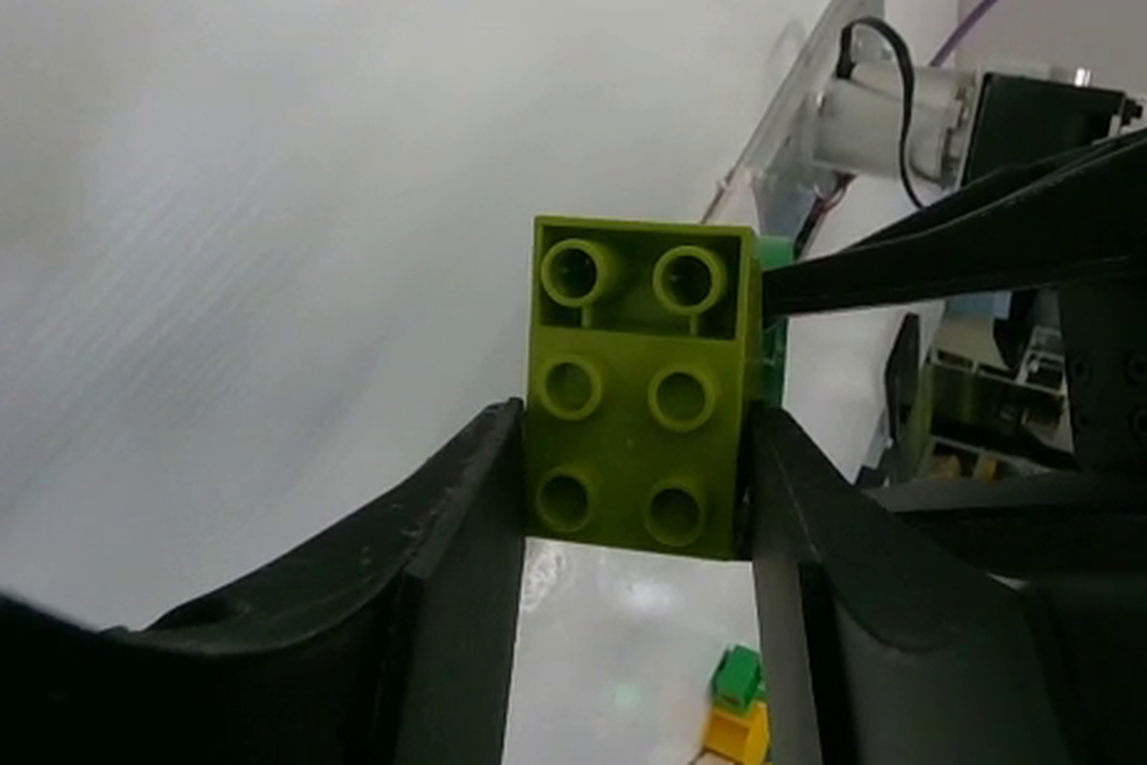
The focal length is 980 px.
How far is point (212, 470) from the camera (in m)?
0.23
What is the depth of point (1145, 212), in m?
0.13
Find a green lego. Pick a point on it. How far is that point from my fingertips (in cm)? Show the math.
Where the fingertips would meet: at (638, 428), depth ≈ 14.9 cm
Green lego: at (649, 306), depth ≈ 14.0 cm
Forward = object depth - fingertip depth = 14.0 - 14.9 = -0.9 cm
Right of the fingertips ≈ 0.2 cm
Down from the fingertips ≈ -1.9 cm
Distance = sqrt(forward^2 + right^2 + down^2) = sqrt((-0.9)^2 + 0.2^2 + (-1.9)^2) = 2.1 cm
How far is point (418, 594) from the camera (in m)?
0.08
